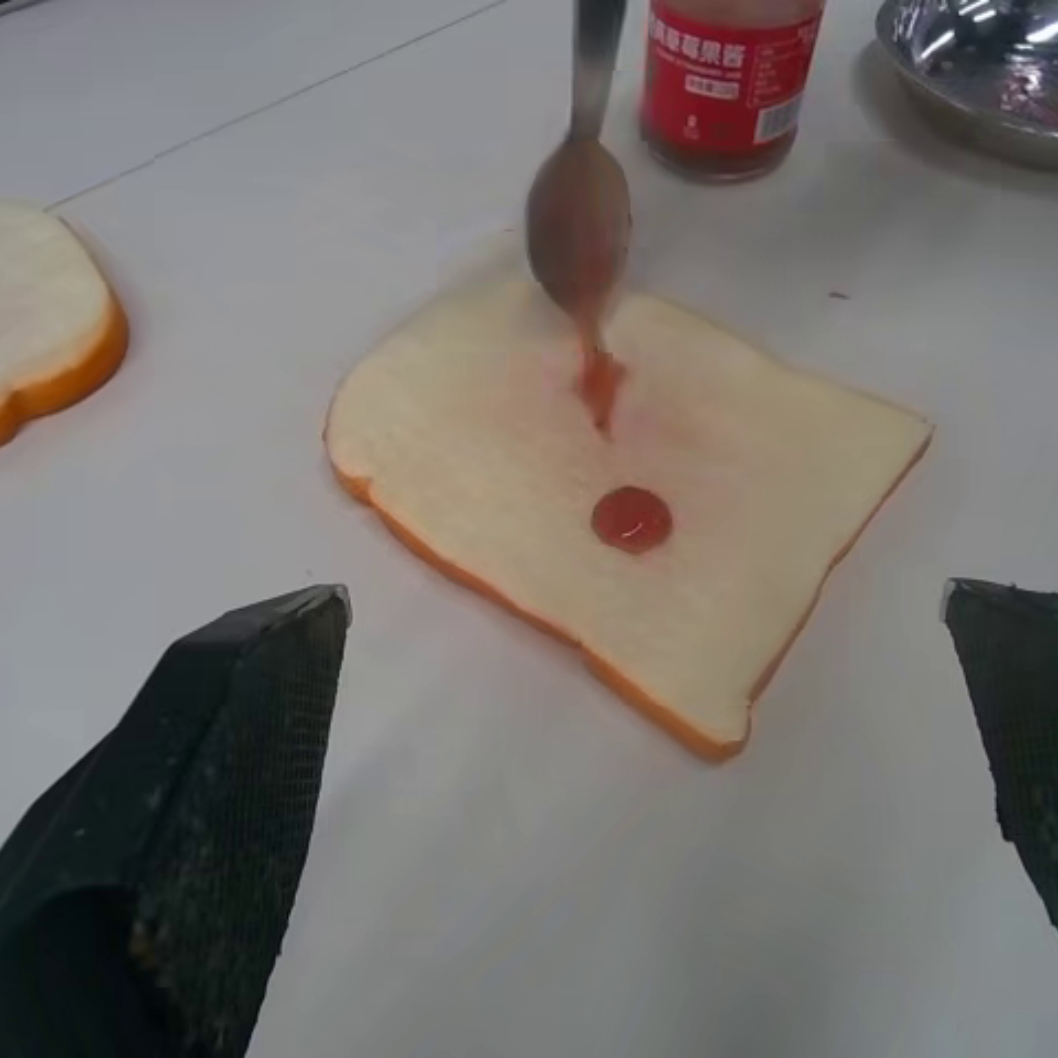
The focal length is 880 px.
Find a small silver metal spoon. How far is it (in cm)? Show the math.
Position in the image: (580, 210)
Opposite edges: (525, 214), (631, 214)
Apparent span = 631 - 525 = 106 px
Actual span ≈ 2.6 cm
Depth = focal length * actual span / apparent span = 880 * 2.6 / 106 = 21.6 cm
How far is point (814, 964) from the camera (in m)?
0.155
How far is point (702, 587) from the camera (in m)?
0.199
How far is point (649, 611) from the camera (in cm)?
19.5
